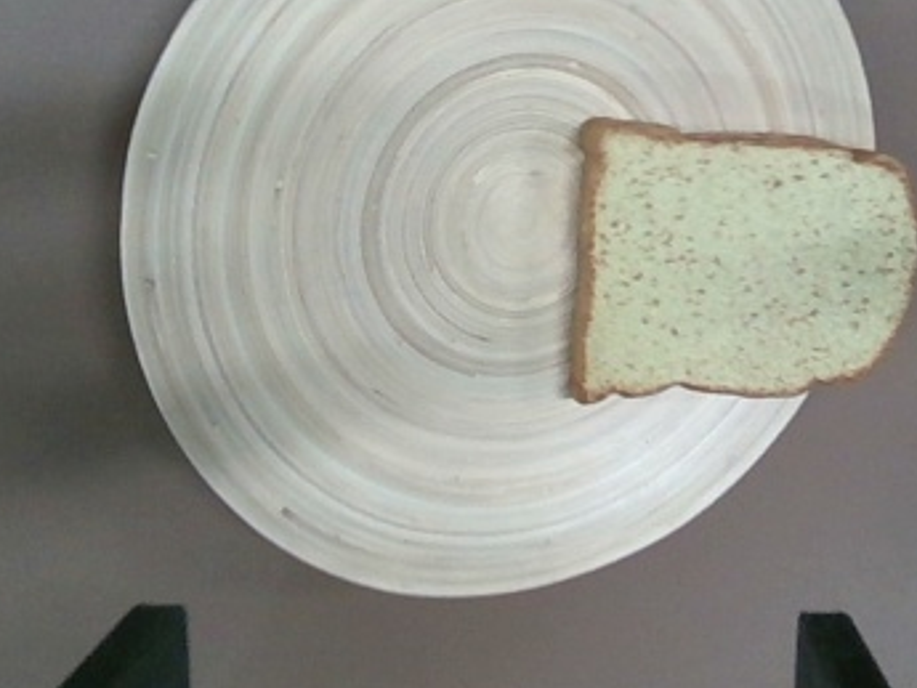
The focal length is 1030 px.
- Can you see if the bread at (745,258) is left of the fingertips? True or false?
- False.
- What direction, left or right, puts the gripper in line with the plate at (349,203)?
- For the plate at (349,203), it's left.
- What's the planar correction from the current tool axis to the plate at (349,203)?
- It's 6.8 centimeters to the left and 5.8 centimeters up in the gripper's frame.
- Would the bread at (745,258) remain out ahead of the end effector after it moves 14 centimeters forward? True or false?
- True.
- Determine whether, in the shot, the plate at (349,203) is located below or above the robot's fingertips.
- The plate at (349,203) appears above the robot's fingertips in the shot.
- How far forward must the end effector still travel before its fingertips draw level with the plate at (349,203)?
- The plate at (349,203) is 22.0 centimeters ahead.
